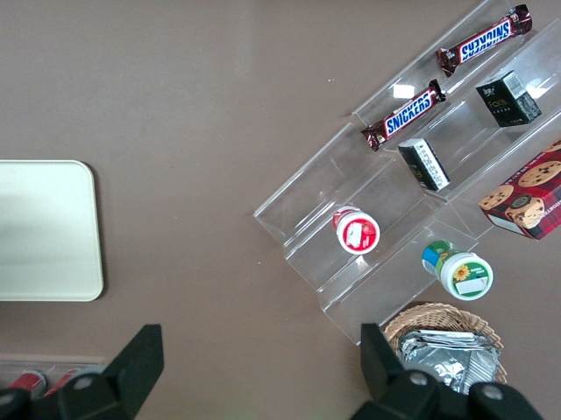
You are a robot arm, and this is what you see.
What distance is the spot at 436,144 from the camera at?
0.593 m.

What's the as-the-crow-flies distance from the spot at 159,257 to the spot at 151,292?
0.069 m.

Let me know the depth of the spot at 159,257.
0.635 m.

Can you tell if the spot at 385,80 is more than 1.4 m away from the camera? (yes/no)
No.

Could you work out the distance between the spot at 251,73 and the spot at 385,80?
0.223 m.

